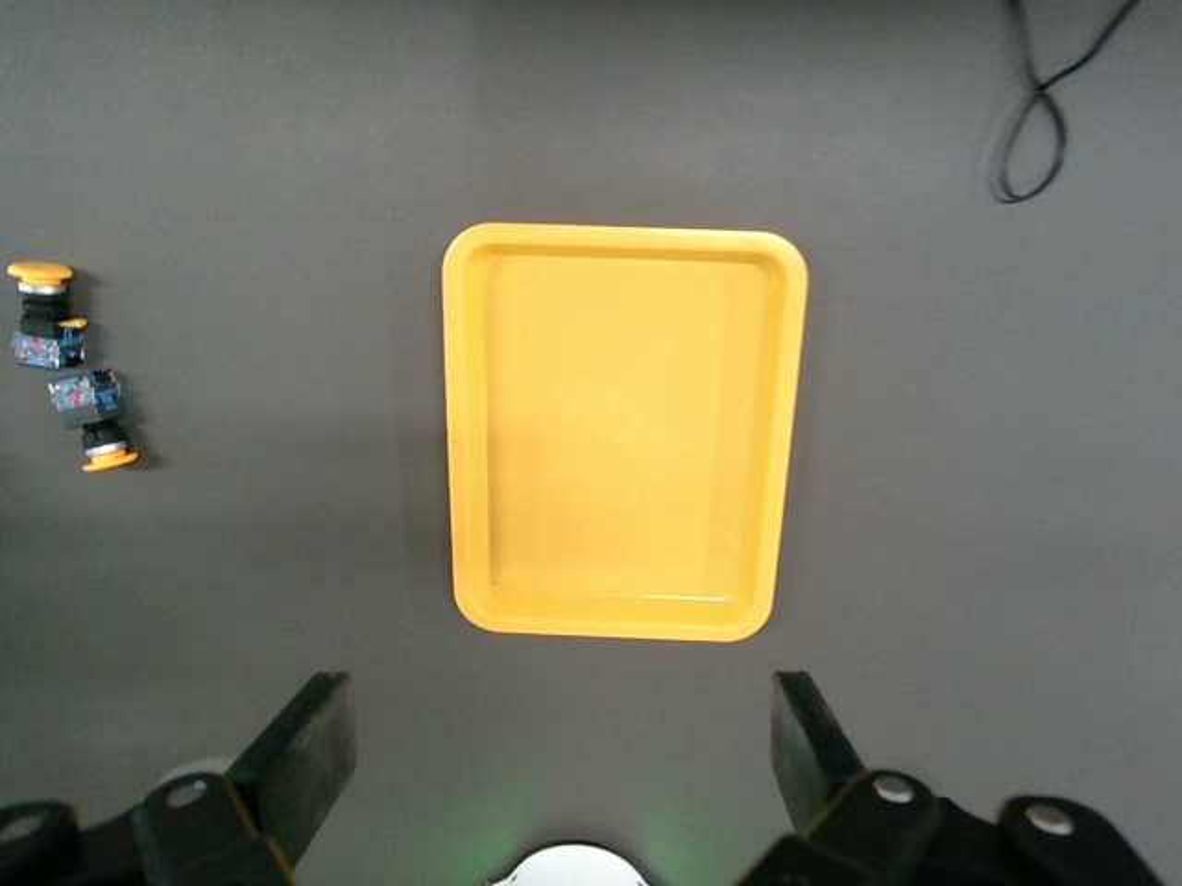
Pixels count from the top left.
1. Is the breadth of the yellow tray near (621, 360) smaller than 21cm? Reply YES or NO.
NO
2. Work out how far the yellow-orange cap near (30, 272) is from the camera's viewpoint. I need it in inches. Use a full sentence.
The yellow-orange cap near (30, 272) lies at roughly 21.1in from the camera.
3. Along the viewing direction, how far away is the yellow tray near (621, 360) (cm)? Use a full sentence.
The distance from the camera to the yellow tray near (621, 360) is 56.4cm.
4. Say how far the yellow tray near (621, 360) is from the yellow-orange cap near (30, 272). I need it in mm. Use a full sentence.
The distance separating the yellow tray near (621, 360) and the yellow-orange cap near (30, 272) is roughly 455mm.
